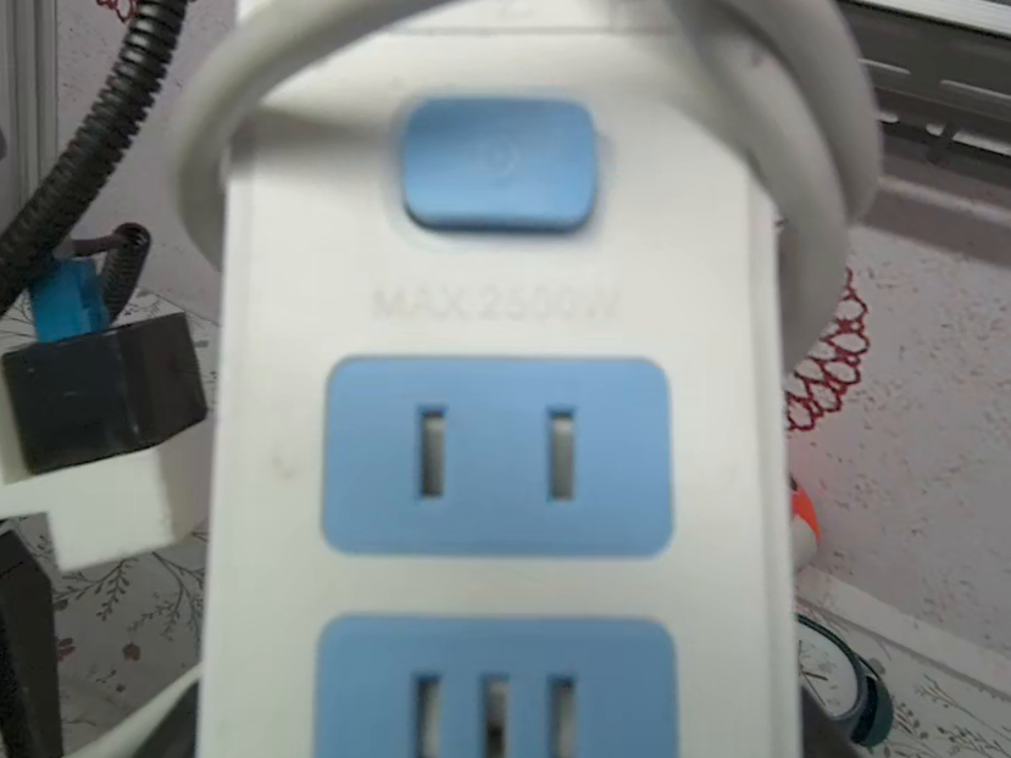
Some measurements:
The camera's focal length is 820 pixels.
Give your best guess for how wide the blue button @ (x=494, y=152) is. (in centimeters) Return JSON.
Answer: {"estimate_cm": 1.2}
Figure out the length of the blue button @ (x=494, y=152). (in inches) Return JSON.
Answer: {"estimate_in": 0.7}
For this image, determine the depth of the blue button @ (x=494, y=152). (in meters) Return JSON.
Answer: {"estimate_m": 0.076}
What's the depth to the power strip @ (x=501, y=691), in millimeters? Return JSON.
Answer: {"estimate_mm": 71}
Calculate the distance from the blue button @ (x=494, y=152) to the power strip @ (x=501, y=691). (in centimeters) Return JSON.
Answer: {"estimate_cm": 4.5}
